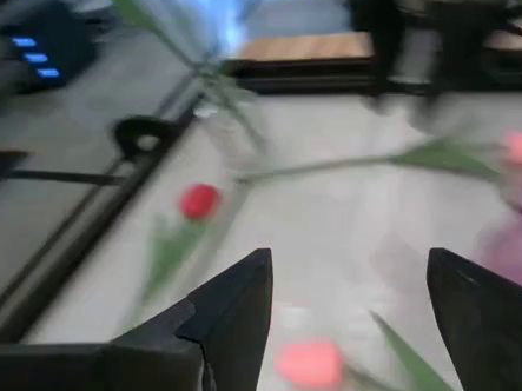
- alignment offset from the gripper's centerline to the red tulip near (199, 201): 0.135 metres to the left, 0.085 metres down.
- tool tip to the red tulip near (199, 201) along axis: 0.287 metres.
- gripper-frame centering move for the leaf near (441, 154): 0.118 metres to the right, 0.033 metres down.
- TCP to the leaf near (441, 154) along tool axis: 0.287 metres.
